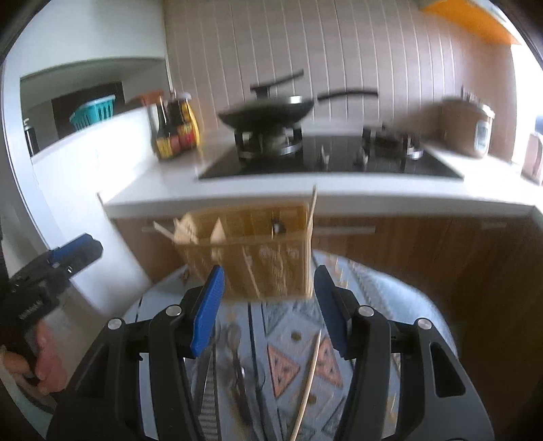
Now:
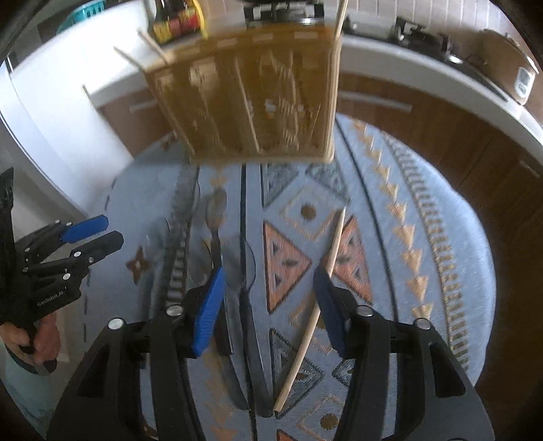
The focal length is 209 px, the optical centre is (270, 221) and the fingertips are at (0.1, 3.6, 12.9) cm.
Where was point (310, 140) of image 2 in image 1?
[294, 286]
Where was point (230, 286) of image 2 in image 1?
[248, 384]
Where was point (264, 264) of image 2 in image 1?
[269, 371]
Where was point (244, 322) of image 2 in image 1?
[260, 405]
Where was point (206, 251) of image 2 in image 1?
[229, 365]
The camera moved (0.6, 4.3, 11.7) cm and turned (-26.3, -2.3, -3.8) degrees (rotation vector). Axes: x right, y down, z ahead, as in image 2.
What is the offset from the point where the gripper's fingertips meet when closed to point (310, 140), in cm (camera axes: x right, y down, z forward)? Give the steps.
Same point in image 1: (294, 286)
Lens distortion: too large to triangulate
Depth by eye: about 20.7 cm
Right of the camera: about 4.2 cm
Down from the camera: about -8.6 cm
From the fingertips = (right, down, depth) - fingertips = (4.2, -8.6, 20.7) - (0.1, 3.6, 12.9) = (4.1, -12.2, 7.8) cm
Would closing now pinch that exact spot? no
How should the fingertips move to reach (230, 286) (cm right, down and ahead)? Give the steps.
Same point in image 1: (248, 384)
Lens distortion: too large to triangulate
Depth by eye: about 18.0 cm
Right of the camera: about -3.6 cm
Down from the camera: about 5.8 cm
From the fingertips = (right, down, depth) - fingertips = (-3.6, 5.8, 18.0) - (0.1, 3.6, 12.9) = (-3.7, 2.2, 5.1) cm
Would closing now pinch that exact spot? no
